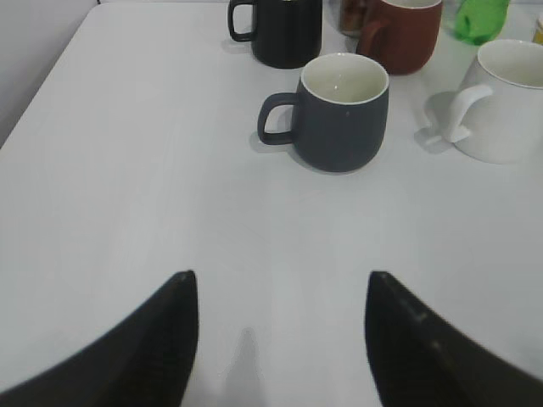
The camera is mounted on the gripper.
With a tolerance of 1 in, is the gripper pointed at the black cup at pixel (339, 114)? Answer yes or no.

No.

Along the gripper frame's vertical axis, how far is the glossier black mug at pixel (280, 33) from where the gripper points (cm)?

7 cm up.

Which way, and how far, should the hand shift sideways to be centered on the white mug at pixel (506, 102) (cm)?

20 cm right.

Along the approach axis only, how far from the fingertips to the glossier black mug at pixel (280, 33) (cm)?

42 cm.

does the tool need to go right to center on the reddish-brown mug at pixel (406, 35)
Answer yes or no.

Yes.

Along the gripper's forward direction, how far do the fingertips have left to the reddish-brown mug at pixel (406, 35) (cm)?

40 cm.

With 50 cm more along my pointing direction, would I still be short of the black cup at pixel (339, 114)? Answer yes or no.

No.

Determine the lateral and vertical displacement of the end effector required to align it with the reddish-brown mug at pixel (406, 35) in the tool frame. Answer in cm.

15 cm right / 7 cm up.

